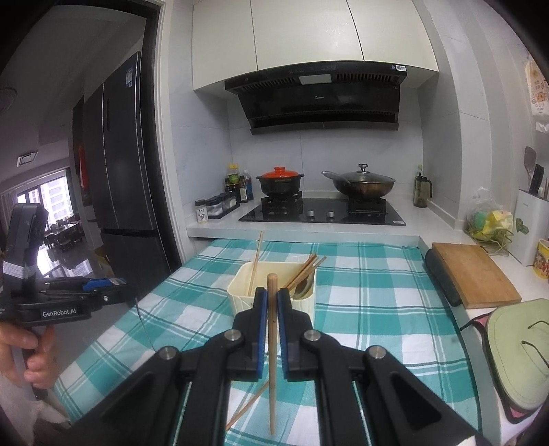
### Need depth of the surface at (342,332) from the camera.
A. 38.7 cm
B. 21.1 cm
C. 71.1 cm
A. 38.7 cm

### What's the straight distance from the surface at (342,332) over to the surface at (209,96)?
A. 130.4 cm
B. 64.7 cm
A. 130.4 cm

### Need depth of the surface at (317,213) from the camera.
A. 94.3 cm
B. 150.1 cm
A. 94.3 cm

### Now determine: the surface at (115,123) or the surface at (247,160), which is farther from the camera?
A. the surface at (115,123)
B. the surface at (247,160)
B. the surface at (247,160)

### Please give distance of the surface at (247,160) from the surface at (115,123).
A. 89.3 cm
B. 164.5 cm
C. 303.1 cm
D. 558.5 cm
A. 89.3 cm

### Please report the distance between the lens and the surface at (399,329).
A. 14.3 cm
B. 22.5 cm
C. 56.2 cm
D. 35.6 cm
D. 35.6 cm

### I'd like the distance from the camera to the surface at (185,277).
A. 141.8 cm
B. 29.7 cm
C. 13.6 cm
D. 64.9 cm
D. 64.9 cm

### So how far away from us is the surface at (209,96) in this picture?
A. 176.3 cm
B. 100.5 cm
B. 100.5 cm

